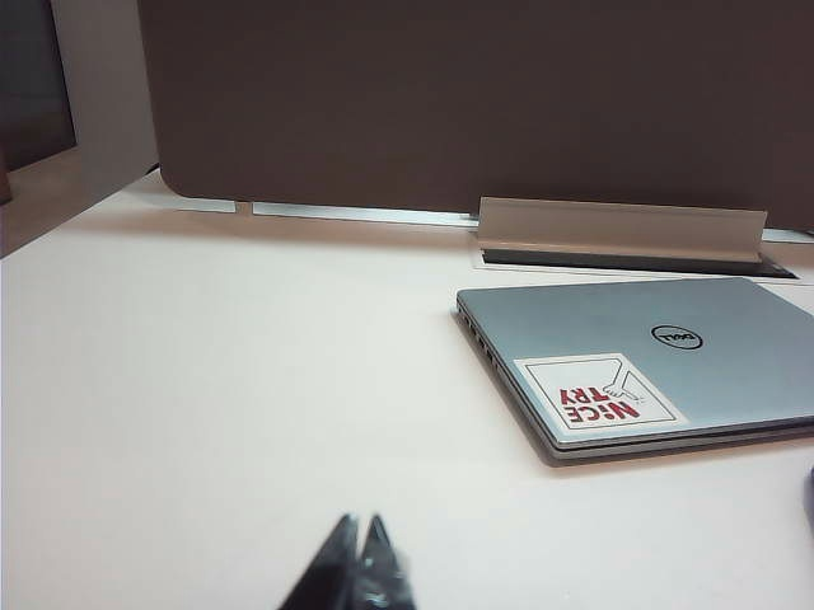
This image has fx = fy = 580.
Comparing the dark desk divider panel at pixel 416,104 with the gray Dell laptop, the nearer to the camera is the gray Dell laptop.
